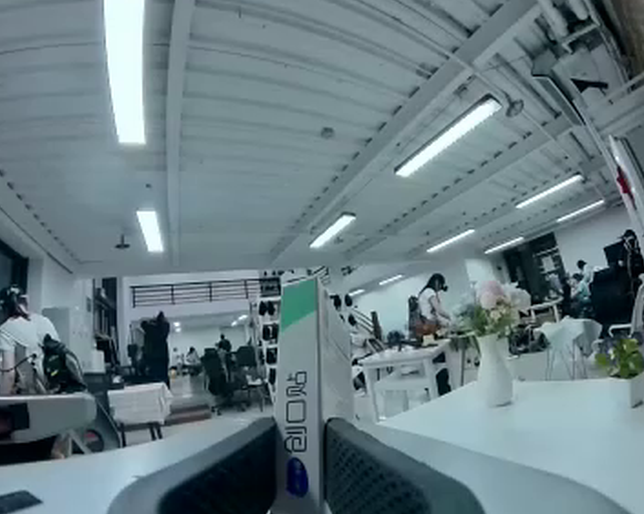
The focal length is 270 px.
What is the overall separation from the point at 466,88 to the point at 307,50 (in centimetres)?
149.7

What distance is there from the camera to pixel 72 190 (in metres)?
2.399

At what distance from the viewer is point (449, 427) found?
610mm

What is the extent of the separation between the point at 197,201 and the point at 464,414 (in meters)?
3.552

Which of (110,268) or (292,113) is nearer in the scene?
(292,113)

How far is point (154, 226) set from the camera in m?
2.874

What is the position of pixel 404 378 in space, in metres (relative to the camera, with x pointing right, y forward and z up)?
(0.670, 2.049, -0.959)

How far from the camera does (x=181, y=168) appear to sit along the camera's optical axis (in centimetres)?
267.8

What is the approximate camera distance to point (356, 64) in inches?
76.77

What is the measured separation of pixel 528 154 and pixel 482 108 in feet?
5.655

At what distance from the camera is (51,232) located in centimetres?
296.4

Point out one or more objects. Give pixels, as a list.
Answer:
- box (301, 376)

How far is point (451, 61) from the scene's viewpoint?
1922 millimetres

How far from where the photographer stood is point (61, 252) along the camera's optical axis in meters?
3.423

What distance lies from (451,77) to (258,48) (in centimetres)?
148.3

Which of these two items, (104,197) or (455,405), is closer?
(455,405)

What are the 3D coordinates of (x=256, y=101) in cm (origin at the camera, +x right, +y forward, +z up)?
(-52.1, 211.6, 129.5)

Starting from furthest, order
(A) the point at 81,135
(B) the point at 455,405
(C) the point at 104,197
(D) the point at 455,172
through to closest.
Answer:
1. (D) the point at 455,172
2. (C) the point at 104,197
3. (A) the point at 81,135
4. (B) the point at 455,405
